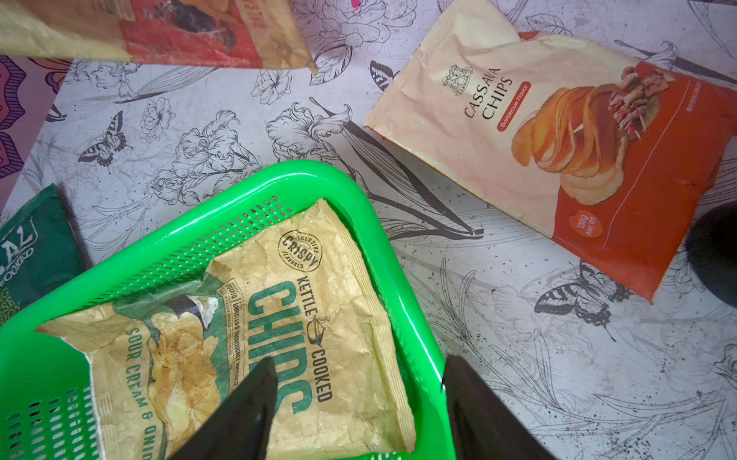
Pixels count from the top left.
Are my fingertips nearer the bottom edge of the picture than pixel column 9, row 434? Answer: No.
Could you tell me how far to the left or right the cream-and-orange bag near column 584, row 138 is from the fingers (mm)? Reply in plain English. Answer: 206 mm right to line up with the cream-and-orange bag near column 584, row 138.
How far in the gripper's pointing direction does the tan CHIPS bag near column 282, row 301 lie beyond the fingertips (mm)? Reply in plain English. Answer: Around 139 mm to go.
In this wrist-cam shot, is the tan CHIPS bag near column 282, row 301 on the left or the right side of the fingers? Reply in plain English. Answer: Left for the tan CHIPS bag near column 282, row 301.
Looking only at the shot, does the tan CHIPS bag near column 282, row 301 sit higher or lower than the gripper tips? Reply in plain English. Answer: The tan CHIPS bag near column 282, row 301 is higher in the shot.
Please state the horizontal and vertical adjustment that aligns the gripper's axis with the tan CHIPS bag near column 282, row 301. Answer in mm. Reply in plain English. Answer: To center the tan CHIPS bag near column 282, row 301 on the tool axis, the gripper moves 82 mm left and 92 mm down.
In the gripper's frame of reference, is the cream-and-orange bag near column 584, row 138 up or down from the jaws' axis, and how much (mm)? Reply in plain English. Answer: You need 48 mm up.
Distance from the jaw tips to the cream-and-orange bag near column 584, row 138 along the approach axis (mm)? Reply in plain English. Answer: 189 mm from the fingertips.
